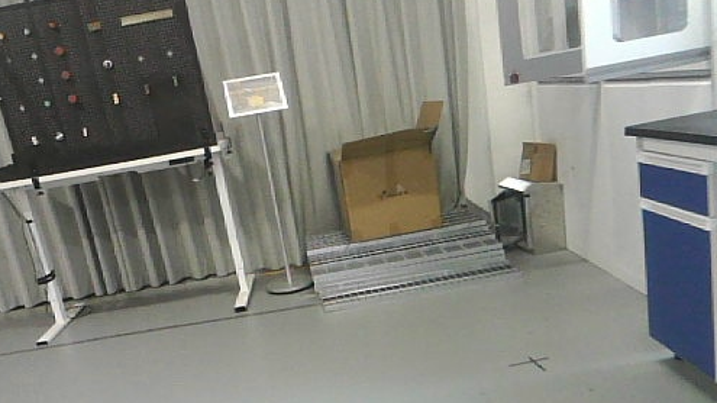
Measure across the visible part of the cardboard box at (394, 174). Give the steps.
True size ≈ 53.2 cm
Opposite edges: (387, 134), (405, 232)
Size in the image = √((405 − 387)² + (232 − 134)²) = 100 px
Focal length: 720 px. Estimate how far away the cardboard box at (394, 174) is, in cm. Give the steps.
Distance = focal length × true size / size in the image = 720 × 53.2 / 100 = 383.0 cm
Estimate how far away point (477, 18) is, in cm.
398.8
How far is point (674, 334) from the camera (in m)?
2.157
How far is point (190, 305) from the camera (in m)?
3.960
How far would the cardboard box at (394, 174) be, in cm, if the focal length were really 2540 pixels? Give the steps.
Distance = focal length × true size / size in the image = 2540 × 53.2 / 100 = 1351.3 cm
